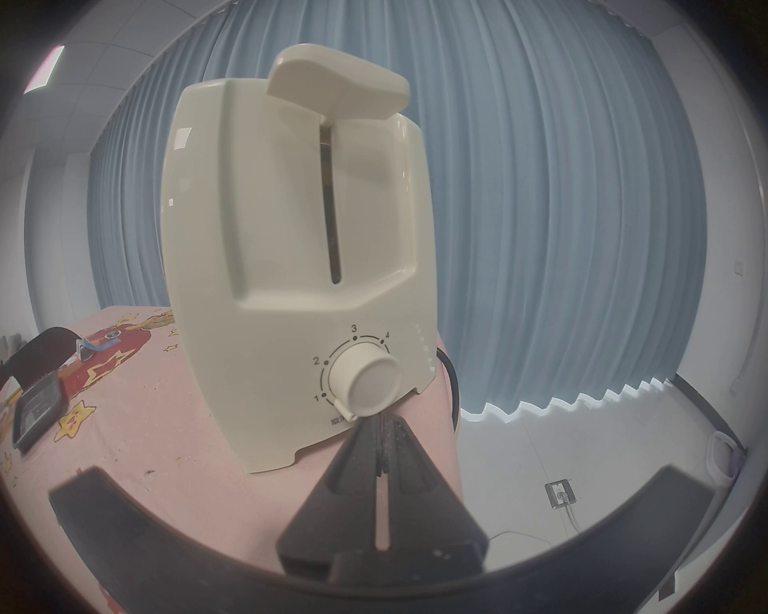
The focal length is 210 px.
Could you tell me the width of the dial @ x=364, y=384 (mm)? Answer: 30 millimetres.
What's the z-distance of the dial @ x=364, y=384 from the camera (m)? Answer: 0.076 metres.
